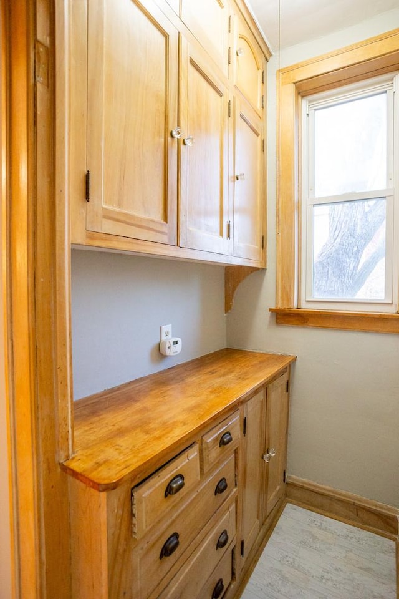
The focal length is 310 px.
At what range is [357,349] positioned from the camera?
1687mm

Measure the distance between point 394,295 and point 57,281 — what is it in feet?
5.39

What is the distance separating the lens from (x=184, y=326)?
5.31 ft

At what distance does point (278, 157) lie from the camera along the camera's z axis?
1850mm

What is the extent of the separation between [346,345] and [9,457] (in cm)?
159

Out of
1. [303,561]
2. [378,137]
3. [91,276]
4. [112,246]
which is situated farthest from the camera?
[378,137]

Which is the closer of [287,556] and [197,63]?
[197,63]

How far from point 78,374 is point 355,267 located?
5.00 ft

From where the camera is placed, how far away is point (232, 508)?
3.86 ft

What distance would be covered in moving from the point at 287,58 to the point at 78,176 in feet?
5.65

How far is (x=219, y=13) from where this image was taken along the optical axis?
1.35m

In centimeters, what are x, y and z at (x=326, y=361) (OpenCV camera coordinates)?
(72, 35, 176)

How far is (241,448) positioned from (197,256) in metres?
0.77

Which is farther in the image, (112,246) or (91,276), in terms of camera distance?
(91,276)

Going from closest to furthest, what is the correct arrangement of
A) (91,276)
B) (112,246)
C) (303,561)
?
1. (112,246)
2. (91,276)
3. (303,561)

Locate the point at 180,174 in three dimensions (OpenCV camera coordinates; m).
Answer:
(-0.07, -0.44, 1.10)

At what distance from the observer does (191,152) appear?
1176mm

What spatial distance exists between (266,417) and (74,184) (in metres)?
1.28

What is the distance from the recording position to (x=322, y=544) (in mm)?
1538

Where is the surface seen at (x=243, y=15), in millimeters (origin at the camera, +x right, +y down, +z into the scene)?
(216, -1391, 1535)

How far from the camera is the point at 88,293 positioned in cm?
111

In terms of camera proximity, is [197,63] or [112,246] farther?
[197,63]

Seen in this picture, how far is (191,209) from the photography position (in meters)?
1.18
